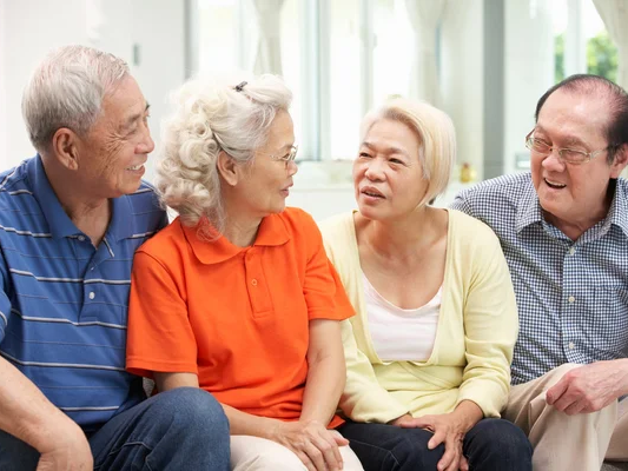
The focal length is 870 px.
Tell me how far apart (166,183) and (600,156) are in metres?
1.15

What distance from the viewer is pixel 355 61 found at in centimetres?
719

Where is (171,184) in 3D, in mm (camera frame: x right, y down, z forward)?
(-315, -113, 1934)

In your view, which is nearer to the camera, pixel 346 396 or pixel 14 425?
pixel 14 425

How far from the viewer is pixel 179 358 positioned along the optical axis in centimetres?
184

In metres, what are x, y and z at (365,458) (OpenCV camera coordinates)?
(0.12, 0.51, 1.98)

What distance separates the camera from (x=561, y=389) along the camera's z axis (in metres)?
2.01

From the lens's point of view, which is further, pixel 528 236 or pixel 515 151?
pixel 515 151

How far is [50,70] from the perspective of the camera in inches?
69.5

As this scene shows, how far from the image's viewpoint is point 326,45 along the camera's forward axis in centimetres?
710

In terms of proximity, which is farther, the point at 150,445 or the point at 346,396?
the point at 346,396

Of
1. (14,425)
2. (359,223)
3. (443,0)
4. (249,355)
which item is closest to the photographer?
(14,425)

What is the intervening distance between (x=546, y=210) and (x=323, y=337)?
76 cm

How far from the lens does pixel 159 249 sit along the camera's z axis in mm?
1903

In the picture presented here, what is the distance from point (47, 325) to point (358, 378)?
0.74m

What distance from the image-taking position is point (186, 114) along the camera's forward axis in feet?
6.43

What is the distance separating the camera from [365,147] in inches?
87.4

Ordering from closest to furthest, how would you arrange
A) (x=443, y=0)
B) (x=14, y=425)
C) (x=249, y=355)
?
(x=14, y=425), (x=249, y=355), (x=443, y=0)

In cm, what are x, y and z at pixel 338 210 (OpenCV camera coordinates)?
(20, -20, 698)

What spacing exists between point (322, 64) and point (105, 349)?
554 centimetres

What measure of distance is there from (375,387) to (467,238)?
45 centimetres

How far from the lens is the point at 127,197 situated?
6.52 feet

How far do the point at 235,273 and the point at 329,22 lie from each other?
548 centimetres
